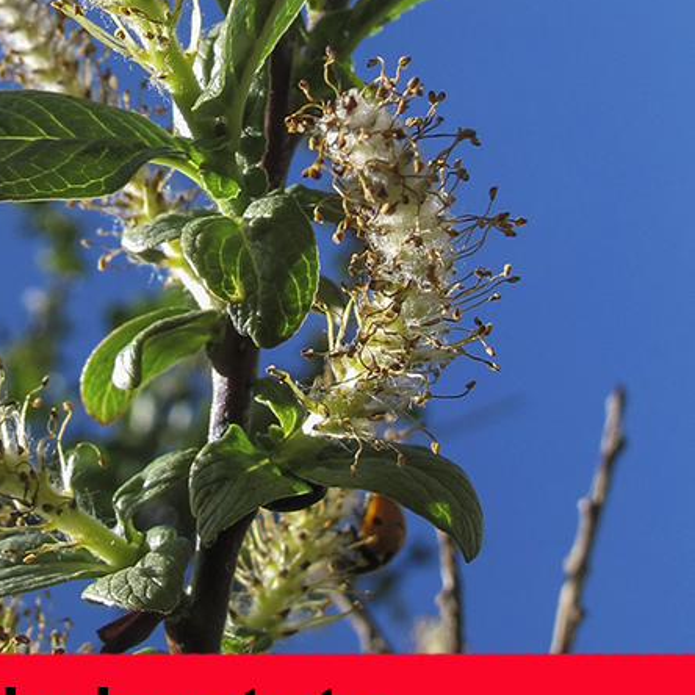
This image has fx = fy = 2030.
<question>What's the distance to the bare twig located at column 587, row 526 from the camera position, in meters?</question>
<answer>0.24</answer>
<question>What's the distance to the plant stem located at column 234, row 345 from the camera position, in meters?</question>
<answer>0.18</answer>
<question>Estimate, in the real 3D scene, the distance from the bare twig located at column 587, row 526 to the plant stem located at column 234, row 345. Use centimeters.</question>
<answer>8</answer>
